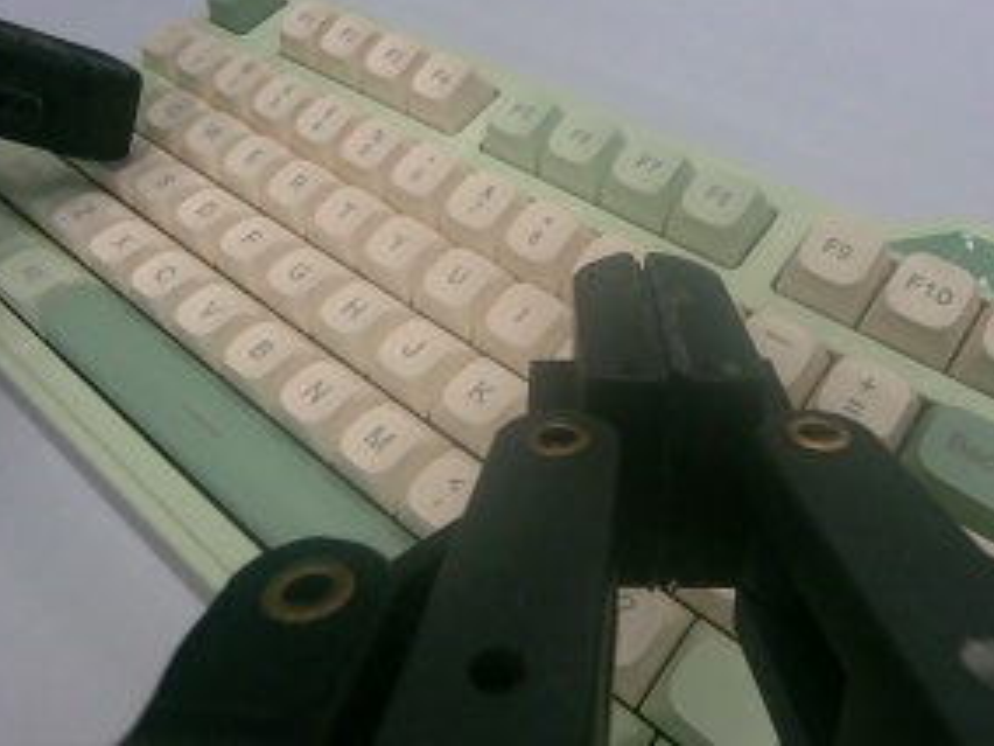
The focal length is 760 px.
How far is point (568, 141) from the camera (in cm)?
18.1
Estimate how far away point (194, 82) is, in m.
0.223
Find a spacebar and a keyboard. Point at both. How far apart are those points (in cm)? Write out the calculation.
Spacebar: at (292, 502), depth ≈ 14.3 cm
Keyboard: at (260, 299), depth ≈ 17.8 cm
Difference across the image ≈ 4.5 cm
Depth difference = 17.8 - 14.3 = 3.5 cm
Total distance = sqrt(difference across the image^2 + depth difference^2) = sqrt(4.5^2 + 3.5^2) = 5.7 cm
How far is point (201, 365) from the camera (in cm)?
16.7
